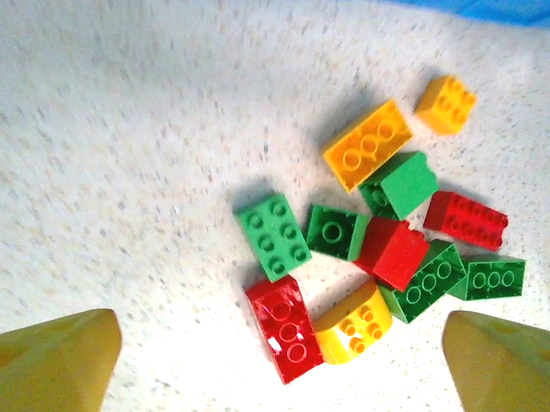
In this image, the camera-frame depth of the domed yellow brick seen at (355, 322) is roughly 23.2 cm.
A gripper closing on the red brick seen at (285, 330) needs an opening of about 3.2 cm.
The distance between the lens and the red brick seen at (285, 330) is 21.3 cm.
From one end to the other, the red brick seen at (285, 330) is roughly 6.6 cm.
